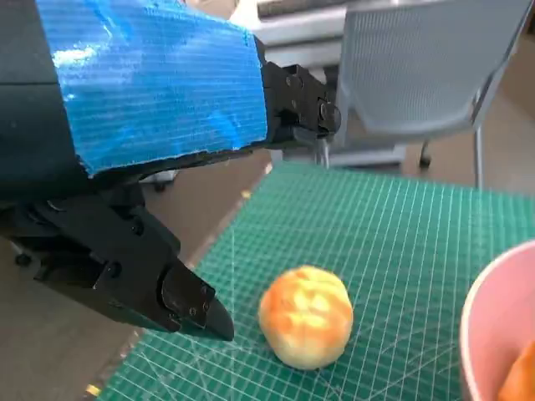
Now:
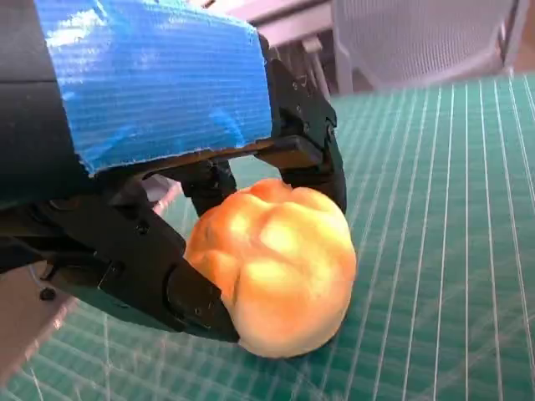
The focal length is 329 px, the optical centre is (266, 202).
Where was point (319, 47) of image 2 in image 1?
[324, 80]
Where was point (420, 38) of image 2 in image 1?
[411, 92]
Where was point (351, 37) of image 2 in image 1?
[353, 79]
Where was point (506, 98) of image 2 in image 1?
[456, 206]
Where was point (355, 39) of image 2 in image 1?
[357, 82]
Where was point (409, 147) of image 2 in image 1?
[390, 231]
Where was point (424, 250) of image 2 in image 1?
[391, 309]
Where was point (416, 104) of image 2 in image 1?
[400, 193]
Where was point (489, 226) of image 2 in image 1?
[428, 301]
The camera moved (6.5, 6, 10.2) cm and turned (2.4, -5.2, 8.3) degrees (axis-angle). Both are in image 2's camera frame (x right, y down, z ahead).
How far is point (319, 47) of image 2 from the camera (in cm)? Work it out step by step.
In image 1: (324, 80)
Lens distortion: small
With the camera's turn undone = (324, 80) rotated by (-2.4, 5.2, -8.3) degrees = (337, 84)
Parallax in y = 84 − 47 = 37 px
Pixels from centre = 84 − 202 = -118 px
Depth = (focal length × move down − pixels from centre × move ahead) / parallax = (329 × 6 − (-118) × 10.2) / 37 = (1974 − (-1203.6)) / 37 = 3177.6 / 37 = 85.9 cm
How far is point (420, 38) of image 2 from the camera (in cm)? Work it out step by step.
In image 1: (411, 92)
Lens distortion: small
With the camera's turn undone = (411, 92) rotated by (-2.4, 5.2, -8.3) degrees = (428, 80)
Parallax in y = 80 − 38 = 42 px
Pixels from centre = 80 − 202 = -122 px
Depth = (focal length × move down − pixels from centre × move ahead) / parallax = (329 × 6 − (-122) × 10.2) / 42 = (1974 − (-1244.4)) / 42 = 3218.4 / 42 = 76.6 cm
